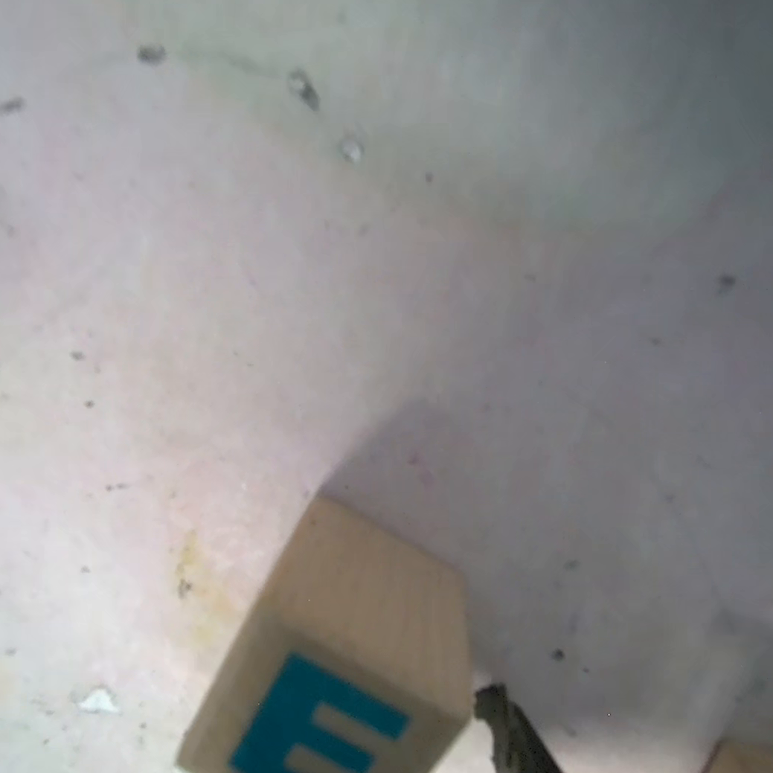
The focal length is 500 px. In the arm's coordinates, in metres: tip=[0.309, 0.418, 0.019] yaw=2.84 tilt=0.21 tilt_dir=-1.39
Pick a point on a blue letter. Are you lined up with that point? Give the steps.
Blue letter: pixel (281, 728)
Spot straight below the gripper: (385, 723)
Error right in the image ≈ -0.010 m
Error up in the image ≈ 0.027 m
Image right, in the arm's axes = (cos(yaw), sin(yaw)) = (cos(2.84), sin(2.84)) = (-0.955, 0.297)
Image up, in the arm's axes = (-sin(yaw), cos(yaw)) = (-0.297, -0.955)
Move = error right · image right + error up · image up = -0.010 · (-0.955, 0.297) + 0.027 · (-0.297, -0.955) = (0.002, -0.029) m
Target = tip + move = (0.309, 0.418) + (0.002, -0.029) = (0.311, 0.389) m
Distance to move = √(0.002² + (-0.029)²) = 0.029 m
Lined up (within 0.02 m)? 0.029 ≥ 0.02, so no
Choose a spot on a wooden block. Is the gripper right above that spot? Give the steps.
Wooden block: pixel (335, 710)
Spot straight below the gripper: (385, 723)
Error right in the image ≈ -0.003 m
Error up in the image ≈ 0.030 m
Image right, in the arm's axes = (cos(yaw), sin(yaw)) = (cos(2.84), sin(2.84)) = (-0.955, 0.297)
Image up, in the arm's axes = (-sin(yaw), cos(yaw)) = (-0.297, -0.955)
Move = error right · image right + error up · image up = -0.003 · (-0.955, 0.297) + 0.030 · (-0.297, -0.955) = (-0.006, -0.030) m
Target = tip + move = (0.309, 0.418) + (-0.006, -0.030) = (0.303, 0.388) m
Distance to move = √((-0.006)² + (-0.030)²) = 0.031 m
Lined up (within 0.02 m)? 0.031 ≥ 0.02, so no
